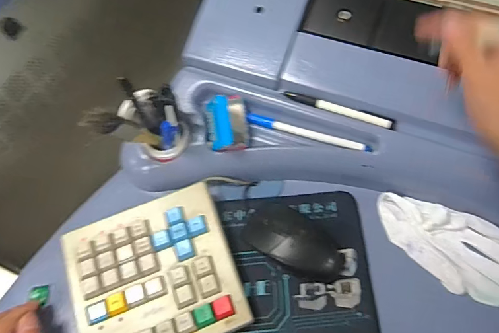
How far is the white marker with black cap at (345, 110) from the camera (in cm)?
43.3
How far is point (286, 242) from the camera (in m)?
0.397
